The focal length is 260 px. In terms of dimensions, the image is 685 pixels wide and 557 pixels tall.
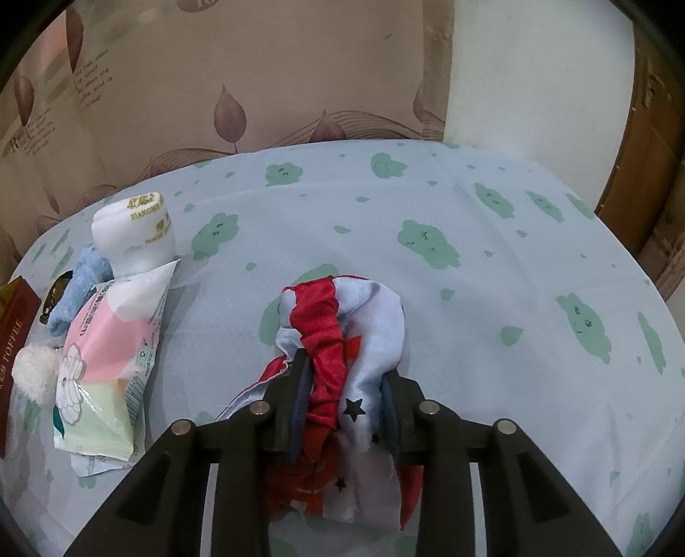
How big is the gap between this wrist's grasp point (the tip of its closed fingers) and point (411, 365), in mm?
36

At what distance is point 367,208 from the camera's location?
9.02 inches

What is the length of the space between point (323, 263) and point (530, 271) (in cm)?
16.5

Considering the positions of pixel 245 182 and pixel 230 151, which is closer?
pixel 245 182

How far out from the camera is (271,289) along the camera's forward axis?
0.170 m

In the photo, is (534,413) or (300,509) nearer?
(300,509)

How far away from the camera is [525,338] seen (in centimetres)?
13.5

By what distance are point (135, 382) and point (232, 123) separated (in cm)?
36.7

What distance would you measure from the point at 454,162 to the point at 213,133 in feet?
1.168

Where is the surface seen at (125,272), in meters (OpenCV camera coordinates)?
(-0.162, -0.014, 0.149)

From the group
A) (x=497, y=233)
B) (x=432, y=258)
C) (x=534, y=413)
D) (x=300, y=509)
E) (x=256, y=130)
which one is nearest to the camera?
(x=300, y=509)

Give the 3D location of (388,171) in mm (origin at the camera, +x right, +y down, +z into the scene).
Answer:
(55, -138, 281)

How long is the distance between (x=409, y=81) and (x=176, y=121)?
0.345 metres

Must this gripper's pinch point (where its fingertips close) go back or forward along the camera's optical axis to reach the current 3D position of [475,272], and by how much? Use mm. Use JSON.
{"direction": "forward", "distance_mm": 45}

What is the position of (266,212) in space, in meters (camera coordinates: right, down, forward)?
(-0.070, -0.074, 0.234)

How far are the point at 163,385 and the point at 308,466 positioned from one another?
103 mm

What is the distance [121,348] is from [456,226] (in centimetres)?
26.1

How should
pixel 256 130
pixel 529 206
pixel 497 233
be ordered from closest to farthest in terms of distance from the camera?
pixel 497 233 → pixel 529 206 → pixel 256 130

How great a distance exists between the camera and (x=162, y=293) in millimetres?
140

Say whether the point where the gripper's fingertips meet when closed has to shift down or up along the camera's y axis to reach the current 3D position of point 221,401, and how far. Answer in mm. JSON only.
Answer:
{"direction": "down", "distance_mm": 21}

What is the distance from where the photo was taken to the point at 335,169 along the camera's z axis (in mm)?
287

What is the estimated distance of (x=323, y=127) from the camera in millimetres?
326

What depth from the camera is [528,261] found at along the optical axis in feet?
0.595

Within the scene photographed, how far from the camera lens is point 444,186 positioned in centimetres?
25.9

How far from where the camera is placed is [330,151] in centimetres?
32.1

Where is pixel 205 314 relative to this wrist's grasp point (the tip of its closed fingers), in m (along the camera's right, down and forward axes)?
(-0.091, -0.021, 0.029)

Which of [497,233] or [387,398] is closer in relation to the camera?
[387,398]
